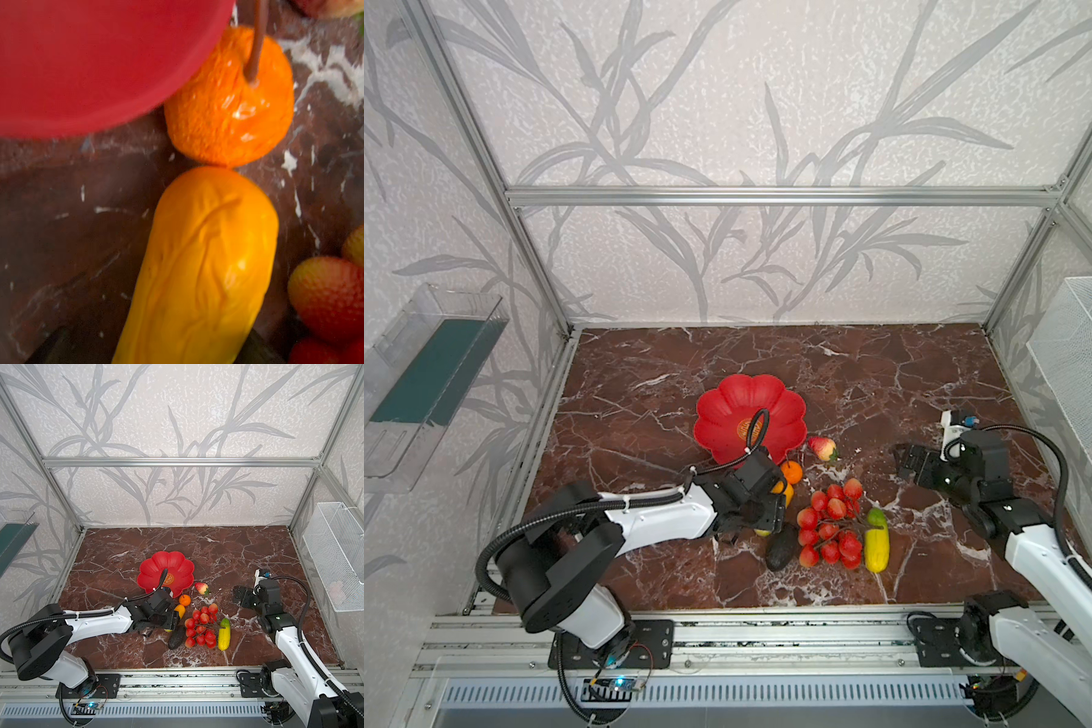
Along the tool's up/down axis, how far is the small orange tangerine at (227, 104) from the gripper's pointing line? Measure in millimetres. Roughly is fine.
81 up

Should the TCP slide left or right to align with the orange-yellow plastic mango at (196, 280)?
right

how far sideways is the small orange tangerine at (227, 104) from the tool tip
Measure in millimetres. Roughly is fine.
25 right

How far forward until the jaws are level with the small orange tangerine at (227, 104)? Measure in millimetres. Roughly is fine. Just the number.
19

